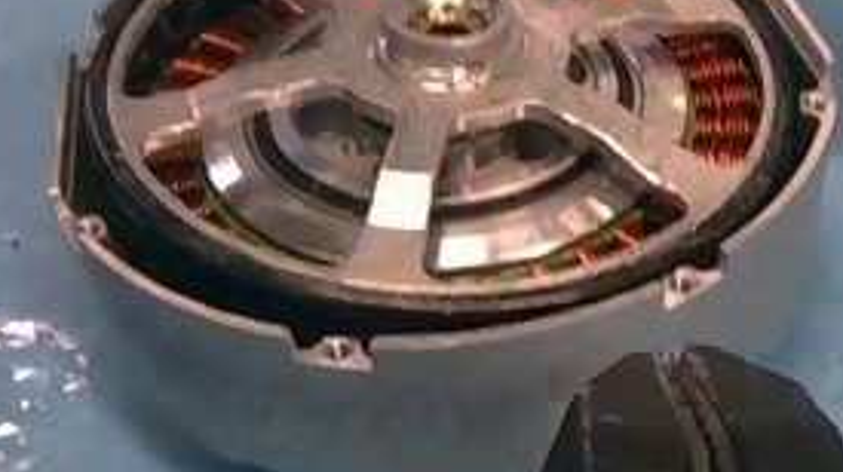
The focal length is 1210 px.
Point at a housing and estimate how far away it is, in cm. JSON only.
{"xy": [458, 363], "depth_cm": 12.6}
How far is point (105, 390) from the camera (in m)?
0.162
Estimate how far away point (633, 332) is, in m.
0.130
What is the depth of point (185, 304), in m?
0.131
